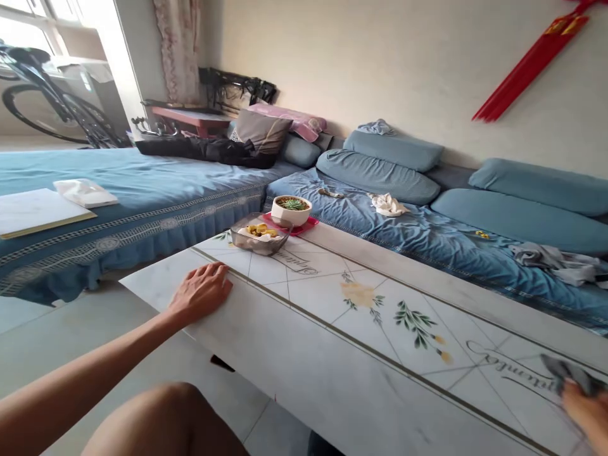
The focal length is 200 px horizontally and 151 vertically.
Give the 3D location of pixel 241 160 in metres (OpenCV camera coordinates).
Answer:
(-0.413, -0.592, 1.283)

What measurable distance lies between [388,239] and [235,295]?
2.730ft

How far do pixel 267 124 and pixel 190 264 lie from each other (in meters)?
1.430

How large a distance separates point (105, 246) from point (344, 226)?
99.1 cm

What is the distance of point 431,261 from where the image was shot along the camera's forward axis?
39.44 inches

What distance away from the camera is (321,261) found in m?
0.595

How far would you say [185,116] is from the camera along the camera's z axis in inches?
59.82

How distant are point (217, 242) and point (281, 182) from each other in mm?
783

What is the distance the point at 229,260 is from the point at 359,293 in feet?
1.184

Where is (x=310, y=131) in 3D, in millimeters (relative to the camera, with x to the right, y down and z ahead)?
(43, -931, 1435)

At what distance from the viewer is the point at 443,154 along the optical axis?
4.381ft

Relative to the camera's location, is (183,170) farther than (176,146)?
No

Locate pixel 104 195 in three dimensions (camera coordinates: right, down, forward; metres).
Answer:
(-0.675, -0.145, 0.645)

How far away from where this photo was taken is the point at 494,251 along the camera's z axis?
1.040 meters

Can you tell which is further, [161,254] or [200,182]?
[200,182]

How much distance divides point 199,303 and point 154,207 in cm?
60.9

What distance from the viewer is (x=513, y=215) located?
1.255 metres

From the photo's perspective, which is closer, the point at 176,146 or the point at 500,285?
the point at 500,285

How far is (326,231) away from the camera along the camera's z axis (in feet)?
2.385

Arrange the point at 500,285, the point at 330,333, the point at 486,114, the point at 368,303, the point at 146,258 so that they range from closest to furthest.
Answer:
the point at 330,333
the point at 368,303
the point at 146,258
the point at 500,285
the point at 486,114

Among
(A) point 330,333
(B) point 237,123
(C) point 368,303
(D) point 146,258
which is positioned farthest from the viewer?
(B) point 237,123

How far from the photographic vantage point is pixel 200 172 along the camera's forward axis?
108.6 centimetres

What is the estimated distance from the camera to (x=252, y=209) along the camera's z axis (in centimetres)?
118.5
